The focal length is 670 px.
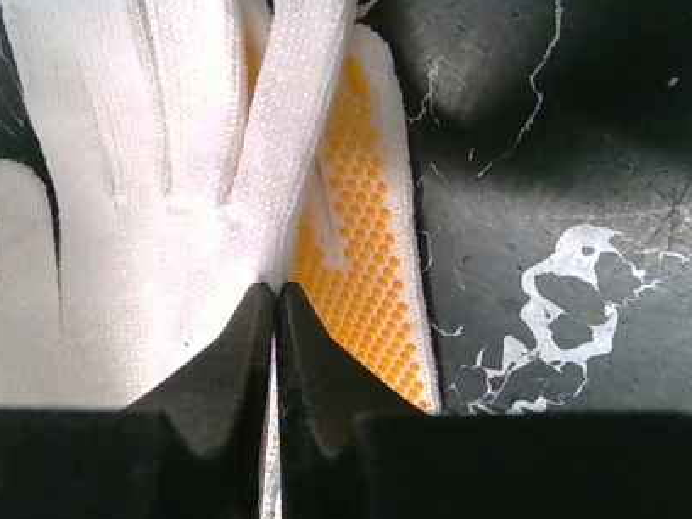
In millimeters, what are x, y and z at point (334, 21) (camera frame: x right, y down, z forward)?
(-2, -49, 133)

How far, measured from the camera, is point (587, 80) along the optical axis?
0.132 m

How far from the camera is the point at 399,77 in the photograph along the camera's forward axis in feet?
0.498

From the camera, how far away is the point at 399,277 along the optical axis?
6.80 inches

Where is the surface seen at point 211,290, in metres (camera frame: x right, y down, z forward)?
(-0.034, 0.008, 0.167)

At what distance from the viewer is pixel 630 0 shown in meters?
0.121

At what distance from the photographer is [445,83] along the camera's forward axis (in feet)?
0.483

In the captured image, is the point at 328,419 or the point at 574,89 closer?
the point at 328,419

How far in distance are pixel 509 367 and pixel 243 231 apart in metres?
0.081

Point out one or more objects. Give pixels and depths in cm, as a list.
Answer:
- orange-dotted glove (365, 217): 16.4 cm
- white glove (134, 170): 17.4 cm

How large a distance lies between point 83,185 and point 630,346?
149 mm

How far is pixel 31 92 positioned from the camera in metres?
0.177

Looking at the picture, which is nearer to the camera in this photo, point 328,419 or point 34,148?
point 328,419

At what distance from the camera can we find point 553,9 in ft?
0.419

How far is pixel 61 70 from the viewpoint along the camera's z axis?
16.9 cm

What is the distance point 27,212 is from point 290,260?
3.76 inches

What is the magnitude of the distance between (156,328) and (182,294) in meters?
0.018

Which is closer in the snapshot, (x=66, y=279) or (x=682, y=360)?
(x=682, y=360)
